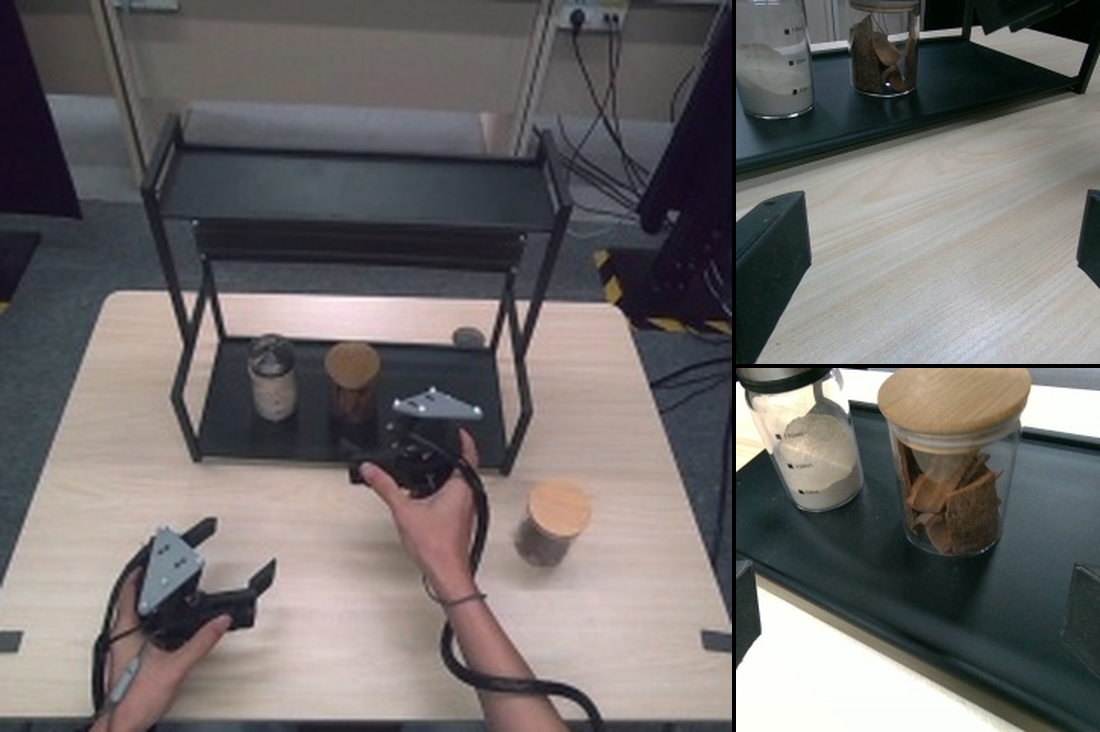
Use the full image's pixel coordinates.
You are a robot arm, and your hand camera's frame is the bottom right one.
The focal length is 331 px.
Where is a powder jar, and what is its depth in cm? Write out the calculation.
Position in the image: (808, 443)
Edge pixels: (763, 443), (851, 425)
Span in the image = √((851 − 763)² + (443 − 425)²) = 90 px
Physical span ≈ 5.6 cm
Distance from the camera = focal length × physical span / span in the image = 331 × 5.6 / 90 = 20.6 cm
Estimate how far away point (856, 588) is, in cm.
19.3
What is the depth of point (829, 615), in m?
0.194
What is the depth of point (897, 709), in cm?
15.5
